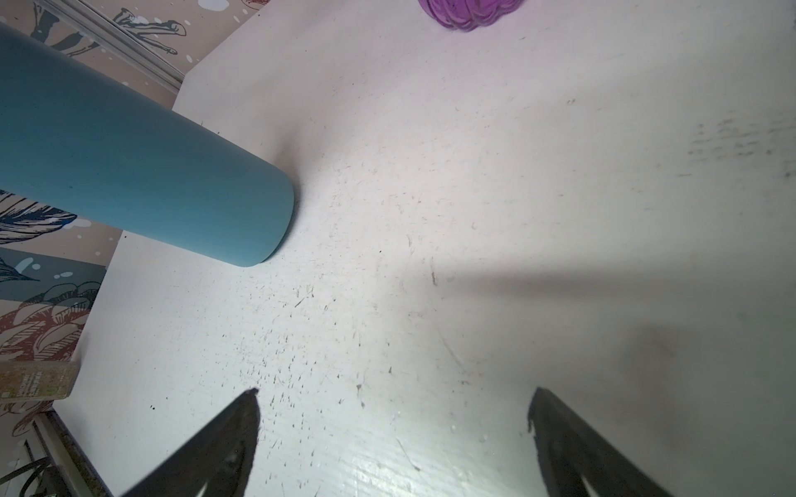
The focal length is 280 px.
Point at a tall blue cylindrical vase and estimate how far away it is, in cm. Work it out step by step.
Location: (100, 154)
Opposite edges: (95, 220), (155, 102)
Size in pixels = √((155 - 95)² + (220 - 102)²) = 132 px
Real size ≈ 8.3 cm
Depth = focal length × real size / size in pixels = 280 × 8.3 / 132 = 17.6 cm
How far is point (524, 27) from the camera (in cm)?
19.1
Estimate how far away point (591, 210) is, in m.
0.138
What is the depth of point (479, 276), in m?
0.158
